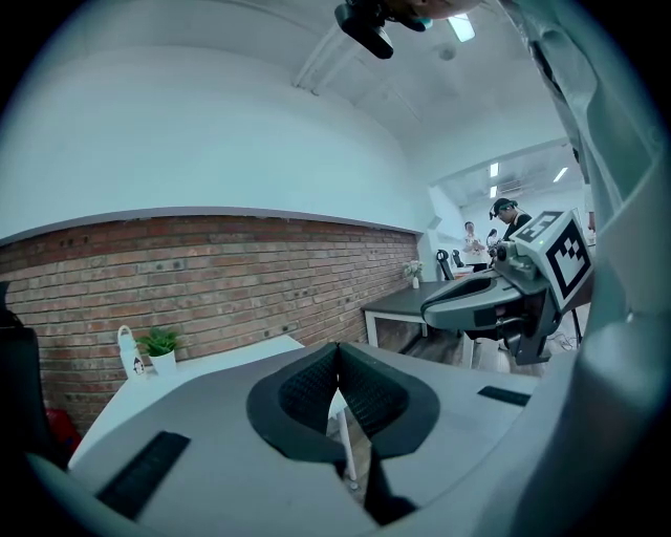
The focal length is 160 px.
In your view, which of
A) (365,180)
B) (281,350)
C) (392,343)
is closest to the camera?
(281,350)

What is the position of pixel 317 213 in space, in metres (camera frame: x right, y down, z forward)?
(-0.127, -0.333, 0.963)

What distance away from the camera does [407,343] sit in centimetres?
176.3

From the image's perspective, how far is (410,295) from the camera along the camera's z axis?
4.715 ft

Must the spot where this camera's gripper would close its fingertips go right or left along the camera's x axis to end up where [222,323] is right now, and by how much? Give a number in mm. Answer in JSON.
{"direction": "left", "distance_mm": 578}

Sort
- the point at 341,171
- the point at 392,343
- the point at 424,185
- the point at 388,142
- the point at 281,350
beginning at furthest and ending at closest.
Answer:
the point at 424,185
the point at 388,142
the point at 392,343
the point at 341,171
the point at 281,350

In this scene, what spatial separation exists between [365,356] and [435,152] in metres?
3.187

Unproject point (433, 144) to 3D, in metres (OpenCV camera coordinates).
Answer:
(1.615, -2.056, 2.033)

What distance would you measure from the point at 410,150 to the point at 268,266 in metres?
3.057

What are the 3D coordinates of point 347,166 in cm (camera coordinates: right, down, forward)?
(8.8, -86.6, 123.6)

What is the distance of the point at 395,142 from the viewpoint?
7.393ft

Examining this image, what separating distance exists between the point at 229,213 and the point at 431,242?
2477mm

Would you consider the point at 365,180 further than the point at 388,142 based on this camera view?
No

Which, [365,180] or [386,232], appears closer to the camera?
[365,180]

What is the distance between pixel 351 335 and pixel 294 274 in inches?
26.50

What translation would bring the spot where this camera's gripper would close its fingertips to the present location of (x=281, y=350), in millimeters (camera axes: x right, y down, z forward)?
(-267, 340, 554)

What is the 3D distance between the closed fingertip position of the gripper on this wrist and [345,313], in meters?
1.124

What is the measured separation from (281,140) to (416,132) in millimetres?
2723

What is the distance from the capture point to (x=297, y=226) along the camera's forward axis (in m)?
1.022

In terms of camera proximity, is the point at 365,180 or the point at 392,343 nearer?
the point at 365,180

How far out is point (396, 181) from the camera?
6.032ft

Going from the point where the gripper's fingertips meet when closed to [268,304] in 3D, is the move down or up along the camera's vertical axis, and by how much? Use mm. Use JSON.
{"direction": "down", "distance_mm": 162}

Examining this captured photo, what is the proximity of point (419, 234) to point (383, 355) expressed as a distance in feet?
8.255

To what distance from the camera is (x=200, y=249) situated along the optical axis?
64.3cm

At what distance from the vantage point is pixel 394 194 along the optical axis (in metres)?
1.729

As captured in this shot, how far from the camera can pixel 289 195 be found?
854 millimetres

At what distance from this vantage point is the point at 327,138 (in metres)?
1.133
